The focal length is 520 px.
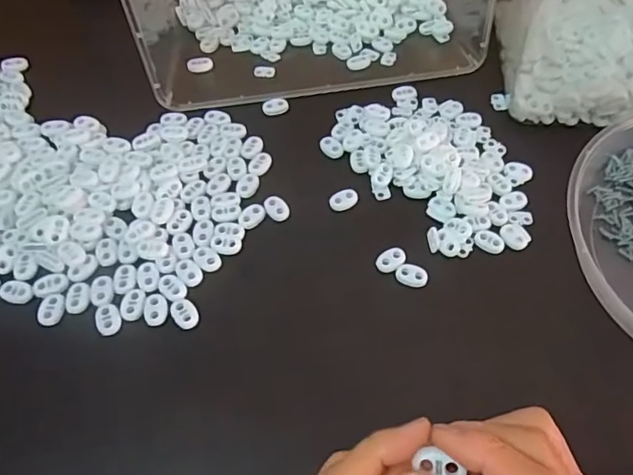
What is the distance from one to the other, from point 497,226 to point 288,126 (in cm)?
19.6

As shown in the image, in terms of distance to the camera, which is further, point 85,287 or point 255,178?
point 255,178

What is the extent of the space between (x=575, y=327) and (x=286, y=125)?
0.281 metres

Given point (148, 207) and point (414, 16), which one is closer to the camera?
point (148, 207)

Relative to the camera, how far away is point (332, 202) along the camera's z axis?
408 mm

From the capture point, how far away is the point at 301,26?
20.42 inches

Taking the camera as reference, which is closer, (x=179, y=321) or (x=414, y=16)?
(x=179, y=321)

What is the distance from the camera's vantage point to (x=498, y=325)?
14.76 inches

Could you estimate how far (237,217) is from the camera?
1.325 ft

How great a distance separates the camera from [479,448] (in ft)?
0.661

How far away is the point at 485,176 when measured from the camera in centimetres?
41.1

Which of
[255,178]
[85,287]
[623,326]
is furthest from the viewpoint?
[255,178]

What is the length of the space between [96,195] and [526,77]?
0.363m

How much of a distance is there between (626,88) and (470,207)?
0.544 feet

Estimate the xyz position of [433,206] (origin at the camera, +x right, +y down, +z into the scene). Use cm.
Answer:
(9.1, -2.4, 40.2)

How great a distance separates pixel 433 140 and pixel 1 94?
383 mm

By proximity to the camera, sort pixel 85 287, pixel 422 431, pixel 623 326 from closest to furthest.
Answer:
pixel 422 431 → pixel 623 326 → pixel 85 287

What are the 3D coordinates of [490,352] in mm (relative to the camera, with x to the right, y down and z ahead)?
(127, 84, 373)

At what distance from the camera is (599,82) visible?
41.7 centimetres

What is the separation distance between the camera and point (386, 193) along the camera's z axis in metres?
0.413

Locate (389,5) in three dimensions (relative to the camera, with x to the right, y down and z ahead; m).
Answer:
(0.073, -0.231, 0.516)

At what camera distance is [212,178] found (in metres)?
0.426

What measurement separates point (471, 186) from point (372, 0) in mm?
235
